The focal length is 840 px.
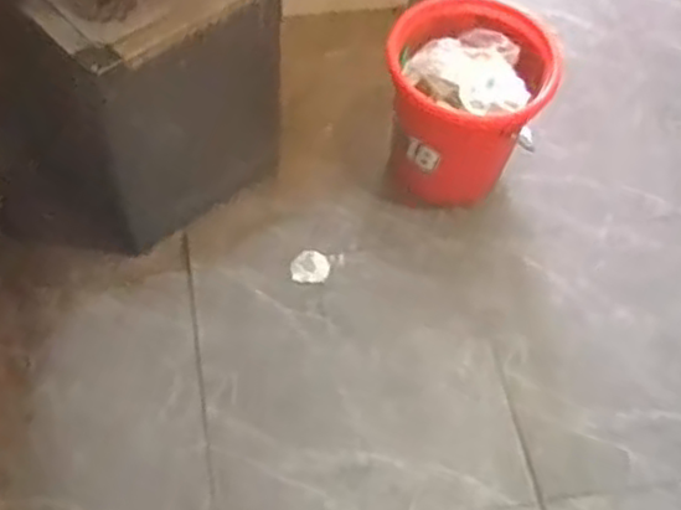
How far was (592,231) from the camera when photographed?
1.888m

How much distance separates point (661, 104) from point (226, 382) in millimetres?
1285

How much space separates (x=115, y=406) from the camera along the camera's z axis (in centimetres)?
159.3

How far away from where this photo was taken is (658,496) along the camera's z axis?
1512mm

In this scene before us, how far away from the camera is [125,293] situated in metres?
1.721

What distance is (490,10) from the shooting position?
1724 millimetres

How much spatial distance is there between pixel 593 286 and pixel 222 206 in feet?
2.686

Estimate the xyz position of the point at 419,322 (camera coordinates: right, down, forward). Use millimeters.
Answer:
(163, 139, 1717)

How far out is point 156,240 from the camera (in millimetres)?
1783

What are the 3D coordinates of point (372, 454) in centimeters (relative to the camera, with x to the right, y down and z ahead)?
(6.1, 37.7, 155.9)

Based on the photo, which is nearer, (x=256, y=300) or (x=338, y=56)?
(x=256, y=300)

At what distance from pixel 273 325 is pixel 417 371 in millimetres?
306

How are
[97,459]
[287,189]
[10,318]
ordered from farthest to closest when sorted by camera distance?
[287,189], [10,318], [97,459]

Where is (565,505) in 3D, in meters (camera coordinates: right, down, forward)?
(0.411, 0.460, 1.520)

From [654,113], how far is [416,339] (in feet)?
2.941

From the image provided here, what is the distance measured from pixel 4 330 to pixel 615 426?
4.073 ft

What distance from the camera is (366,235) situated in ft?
5.987

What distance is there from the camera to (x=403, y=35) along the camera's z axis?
1.704m

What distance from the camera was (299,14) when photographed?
6.674 ft

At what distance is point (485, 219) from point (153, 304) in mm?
734

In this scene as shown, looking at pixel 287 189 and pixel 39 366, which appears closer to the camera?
pixel 39 366

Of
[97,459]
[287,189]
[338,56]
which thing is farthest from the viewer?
[338,56]

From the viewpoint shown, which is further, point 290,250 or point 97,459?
point 290,250
